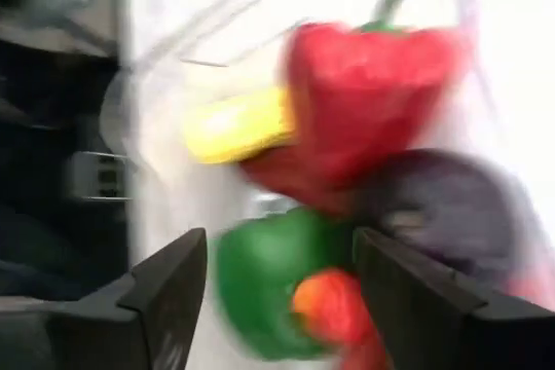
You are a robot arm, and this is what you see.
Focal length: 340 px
Is the red pepper near x=370, y=78 less or more of a hazard to an arm working on the left side of the view than to one on the right? Return JSON.
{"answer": "less"}
Which way should I slide the picture under the crop box to centre the red pepper near x=370, y=78, right or left? Return JSON.
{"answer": "left"}
If the image is revealed gradually from the bottom up, which of the green pepper near x=281, y=247 or the red pepper near x=370, y=78 appears last? Return JSON.
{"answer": "the red pepper"}
